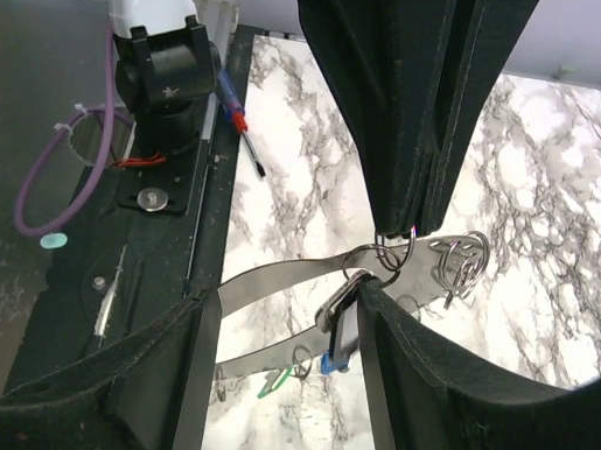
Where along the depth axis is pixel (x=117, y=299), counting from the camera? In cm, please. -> 40.7 cm
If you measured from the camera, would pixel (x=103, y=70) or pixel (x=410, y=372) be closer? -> pixel (x=410, y=372)
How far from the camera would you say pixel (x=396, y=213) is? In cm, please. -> 12.7 cm
